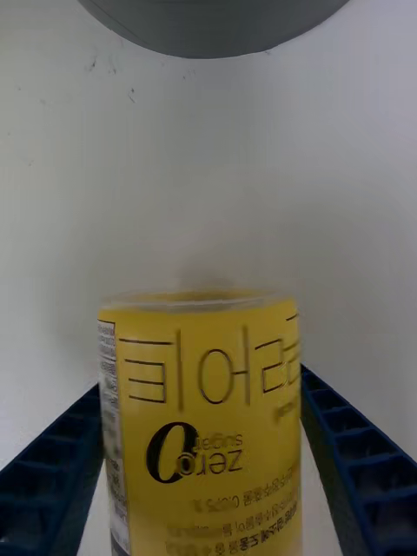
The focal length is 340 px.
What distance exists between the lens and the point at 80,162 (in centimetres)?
14.9

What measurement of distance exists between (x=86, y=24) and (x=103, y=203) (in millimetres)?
77

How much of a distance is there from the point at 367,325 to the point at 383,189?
54 millimetres

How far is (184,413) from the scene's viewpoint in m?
0.083

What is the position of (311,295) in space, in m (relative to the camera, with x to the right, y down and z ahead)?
(0.043, 0.006, 0.140)

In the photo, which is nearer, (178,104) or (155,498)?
(155,498)

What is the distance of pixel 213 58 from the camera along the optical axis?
0.138 meters

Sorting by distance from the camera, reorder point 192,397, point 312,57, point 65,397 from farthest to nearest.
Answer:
point 65,397 > point 312,57 > point 192,397

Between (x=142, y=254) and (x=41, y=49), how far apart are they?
10.1 centimetres

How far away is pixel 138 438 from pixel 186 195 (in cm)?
9.6

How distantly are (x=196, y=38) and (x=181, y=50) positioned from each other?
0.49 inches

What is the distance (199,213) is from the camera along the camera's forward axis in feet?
0.471

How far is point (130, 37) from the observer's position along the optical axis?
0.455 feet

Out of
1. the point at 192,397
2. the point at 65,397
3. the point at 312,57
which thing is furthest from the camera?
the point at 65,397

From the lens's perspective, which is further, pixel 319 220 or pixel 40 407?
pixel 40 407

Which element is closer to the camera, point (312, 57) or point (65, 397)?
point (312, 57)

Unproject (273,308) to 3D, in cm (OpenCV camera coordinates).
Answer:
(1.8, 0.7, 9.0)

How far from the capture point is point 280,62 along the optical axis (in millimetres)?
135

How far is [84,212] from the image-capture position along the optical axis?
151 millimetres

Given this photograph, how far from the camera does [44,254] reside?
154mm

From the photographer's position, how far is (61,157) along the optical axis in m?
0.150

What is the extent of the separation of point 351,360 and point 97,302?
11.1 cm

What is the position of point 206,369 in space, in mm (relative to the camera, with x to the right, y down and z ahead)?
(0, 21, 82)
